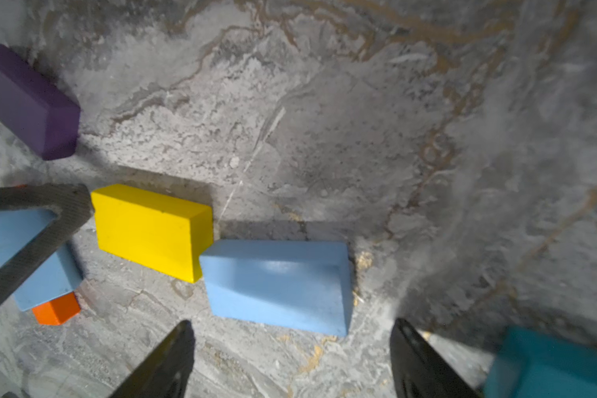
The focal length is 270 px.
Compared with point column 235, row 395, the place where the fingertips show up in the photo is higher.
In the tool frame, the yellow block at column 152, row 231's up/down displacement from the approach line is 1.8 cm up.
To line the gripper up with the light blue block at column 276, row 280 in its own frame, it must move 1.4 cm up.
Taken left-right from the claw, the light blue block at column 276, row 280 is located 0.8 cm to the left.
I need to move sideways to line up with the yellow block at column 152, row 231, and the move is 6.4 cm to the left.
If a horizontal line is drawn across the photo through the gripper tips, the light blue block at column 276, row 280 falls above it.
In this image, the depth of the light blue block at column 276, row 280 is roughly 9.9 cm.
